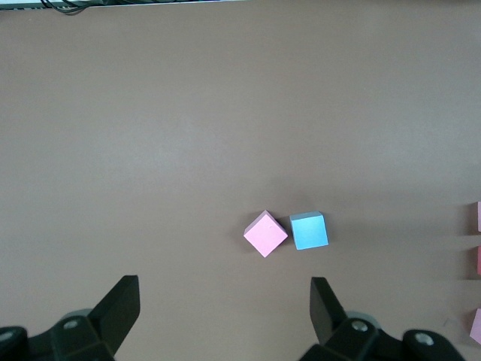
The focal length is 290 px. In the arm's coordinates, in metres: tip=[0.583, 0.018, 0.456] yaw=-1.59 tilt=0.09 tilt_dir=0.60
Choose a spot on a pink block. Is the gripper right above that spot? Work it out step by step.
Pink block: pixel (265, 233)
Where the gripper would land: (250, 210)
Error right in the picture ≈ 0.030 m
Error up in the picture ≈ -0.039 m
Picture right, in the arm's axes = (cos(yaw), sin(yaw)) = (cos(-1.59), sin(-1.59)) = (-0.019, -1.000)
Picture up, in the arm's axes = (-sin(yaw), cos(yaw)) = (1.000, -0.019)
Move = error right · picture right + error up · picture up = 0.030 · (-0.019, -1.000) + (-0.039) · (1.000, -0.019) = (-0.040, -0.029) m
New position = tip + move = (0.583, 0.018) + (-0.040, -0.029) = (0.543, -0.011) m
Distance to move = √((-0.040)² + (-0.029)²) = 0.049 m
Lined up (within 0.02 m)? 0.049 ≥ 0.02, so no
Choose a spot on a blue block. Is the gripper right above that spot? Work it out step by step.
Blue block: pixel (309, 230)
Where the gripper would land: (250, 210)
Error right in the picture ≈ 0.114 m
Error up in the picture ≈ -0.035 m
Picture right, in the arm's axes = (cos(yaw), sin(yaw)) = (cos(-1.59), sin(-1.59)) = (-0.019, -1.000)
Picture up, in the arm's axes = (-sin(yaw), cos(yaw)) = (1.000, -0.019)
Move = error right · picture right + error up · picture up = 0.114 · (-0.019, -1.000) + (-0.035) · (1.000, -0.019) = (-0.037, -0.113) m
New position = tip + move = (0.583, 0.018) + (-0.037, -0.113) = (0.546, -0.095) m
Distance to move = √((-0.037)² + (-0.113)²) = 0.119 m
Lined up (within 0.02 m)? 0.119 ≥ 0.02, so no
